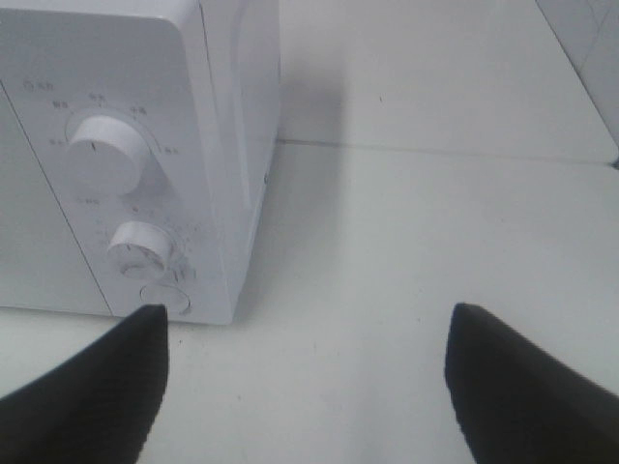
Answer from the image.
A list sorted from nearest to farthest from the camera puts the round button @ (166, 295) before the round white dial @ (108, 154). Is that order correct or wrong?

Wrong

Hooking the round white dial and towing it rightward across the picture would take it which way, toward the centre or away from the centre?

Toward the centre

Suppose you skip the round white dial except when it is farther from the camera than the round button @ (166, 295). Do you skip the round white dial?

Yes

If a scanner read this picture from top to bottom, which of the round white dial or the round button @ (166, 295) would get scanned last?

The round button

